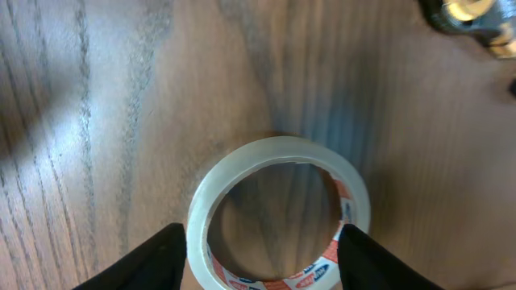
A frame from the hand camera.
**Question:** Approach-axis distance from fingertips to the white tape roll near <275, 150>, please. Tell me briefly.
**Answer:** The approach-axis offset between the TCP and the white tape roll near <275, 150> is 3.3 cm.

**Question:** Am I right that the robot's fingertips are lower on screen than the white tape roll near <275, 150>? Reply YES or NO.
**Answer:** YES.

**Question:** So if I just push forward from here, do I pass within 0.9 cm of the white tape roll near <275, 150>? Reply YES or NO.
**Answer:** NO

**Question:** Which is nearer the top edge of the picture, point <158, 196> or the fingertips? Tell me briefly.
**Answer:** Point <158, 196> is closer to the top edge than the fingertips.

